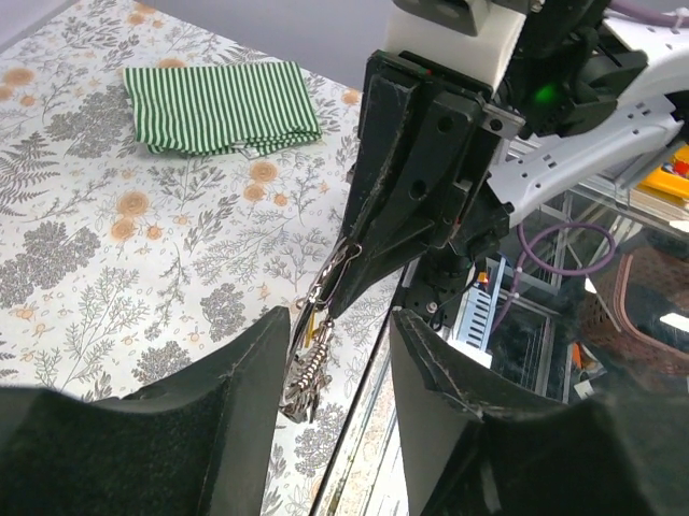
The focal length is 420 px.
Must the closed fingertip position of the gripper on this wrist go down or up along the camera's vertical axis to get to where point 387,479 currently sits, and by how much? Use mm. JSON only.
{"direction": "down", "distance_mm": 214}

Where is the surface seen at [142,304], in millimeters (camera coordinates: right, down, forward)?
(-243, 49, 496)

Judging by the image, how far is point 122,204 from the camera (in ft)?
1.820

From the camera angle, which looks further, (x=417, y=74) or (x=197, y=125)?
(x=197, y=125)

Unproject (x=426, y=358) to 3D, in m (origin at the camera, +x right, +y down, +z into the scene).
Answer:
(0.018, 0.021, 0.095)

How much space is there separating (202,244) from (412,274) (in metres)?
0.281

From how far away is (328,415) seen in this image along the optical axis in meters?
0.470

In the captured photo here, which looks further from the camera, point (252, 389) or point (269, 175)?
point (269, 175)

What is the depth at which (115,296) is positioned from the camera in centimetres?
49.5

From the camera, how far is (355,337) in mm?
519

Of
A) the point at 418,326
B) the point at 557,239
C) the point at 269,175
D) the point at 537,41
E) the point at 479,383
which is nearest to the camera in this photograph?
the point at 479,383

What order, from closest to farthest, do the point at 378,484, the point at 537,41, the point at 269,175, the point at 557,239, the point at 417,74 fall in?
the point at 417,74
the point at 537,41
the point at 378,484
the point at 269,175
the point at 557,239

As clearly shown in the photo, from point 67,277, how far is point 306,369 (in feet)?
1.342

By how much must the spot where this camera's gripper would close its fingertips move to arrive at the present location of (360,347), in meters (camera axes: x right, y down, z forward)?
(0.020, 0.085, 0.365)

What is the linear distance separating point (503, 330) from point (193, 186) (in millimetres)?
469

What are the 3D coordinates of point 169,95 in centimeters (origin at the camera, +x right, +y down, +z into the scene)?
(-27.3, -25.9, 63.8)

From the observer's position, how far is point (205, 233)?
55.4 cm

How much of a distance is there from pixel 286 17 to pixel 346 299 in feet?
2.241

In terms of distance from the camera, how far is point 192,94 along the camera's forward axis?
651 millimetres

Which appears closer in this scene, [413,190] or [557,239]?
[413,190]

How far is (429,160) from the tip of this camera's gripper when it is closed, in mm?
92

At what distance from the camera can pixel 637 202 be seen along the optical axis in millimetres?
719

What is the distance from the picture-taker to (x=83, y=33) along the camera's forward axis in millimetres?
698

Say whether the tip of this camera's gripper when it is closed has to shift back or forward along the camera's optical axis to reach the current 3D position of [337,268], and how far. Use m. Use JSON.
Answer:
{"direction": "forward", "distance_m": 0.071}

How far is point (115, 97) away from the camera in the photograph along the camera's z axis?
641 mm

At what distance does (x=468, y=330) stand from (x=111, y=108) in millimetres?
617
